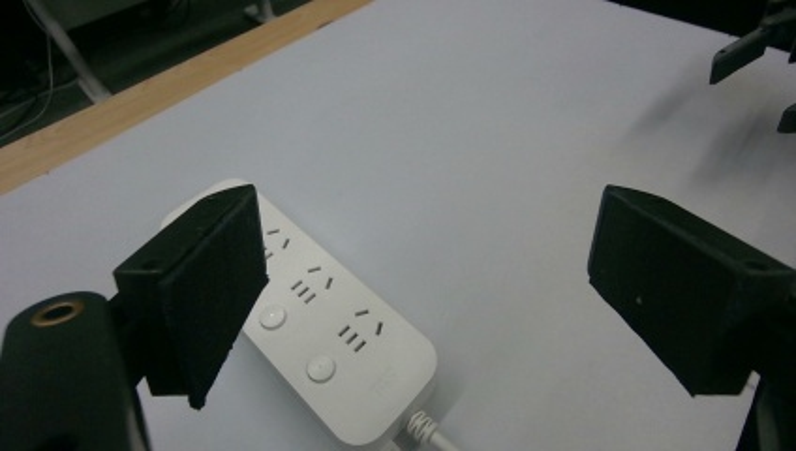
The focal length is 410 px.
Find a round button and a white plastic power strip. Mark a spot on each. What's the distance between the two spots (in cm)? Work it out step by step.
Round button: at (321, 363), depth ≈ 21.3 cm
White plastic power strip: at (344, 348), depth ≈ 21.9 cm
Difference in the image plane ≈ 1.3 cm
Depth difference = 21.9 − 21.3 = 0.6 cm
Straight-line distance = √(difference in the image plane² + depth difference²) = √(1.3² + 0.6²) = 1.4 cm
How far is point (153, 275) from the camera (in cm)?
6.4
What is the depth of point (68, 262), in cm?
29.3
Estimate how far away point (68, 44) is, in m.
1.394
